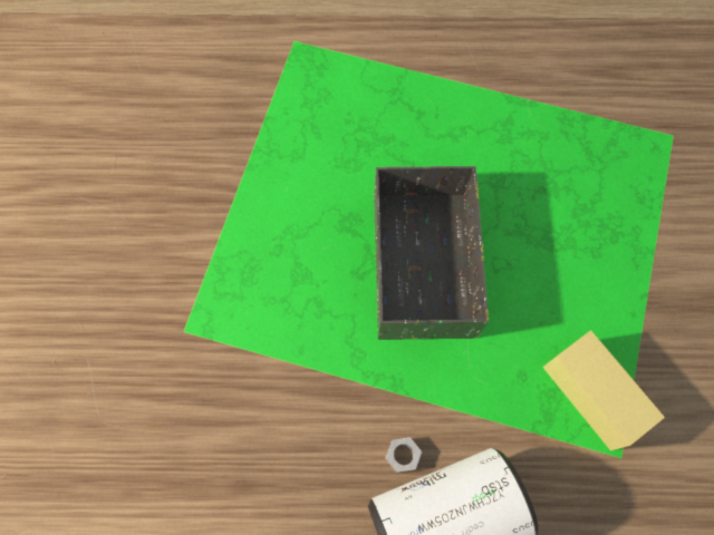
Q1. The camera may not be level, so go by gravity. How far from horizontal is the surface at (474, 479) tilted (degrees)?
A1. 34

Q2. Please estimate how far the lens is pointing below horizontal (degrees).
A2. 71

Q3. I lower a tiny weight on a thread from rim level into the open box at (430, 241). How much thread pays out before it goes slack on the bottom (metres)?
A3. 0.054

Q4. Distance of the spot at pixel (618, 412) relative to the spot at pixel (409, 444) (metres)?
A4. 0.167

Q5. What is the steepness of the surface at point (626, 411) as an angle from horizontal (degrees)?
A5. 0

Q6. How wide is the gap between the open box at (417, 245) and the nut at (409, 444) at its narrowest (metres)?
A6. 0.085

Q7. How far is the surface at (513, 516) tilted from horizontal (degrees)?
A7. 20

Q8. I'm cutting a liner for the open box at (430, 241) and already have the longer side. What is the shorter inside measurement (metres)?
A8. 0.083

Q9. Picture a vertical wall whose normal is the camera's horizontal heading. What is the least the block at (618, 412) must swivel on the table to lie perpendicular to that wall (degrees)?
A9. 37

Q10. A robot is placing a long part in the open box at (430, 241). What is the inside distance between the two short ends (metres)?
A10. 0.135

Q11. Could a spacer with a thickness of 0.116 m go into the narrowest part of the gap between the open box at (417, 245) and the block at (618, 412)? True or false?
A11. False

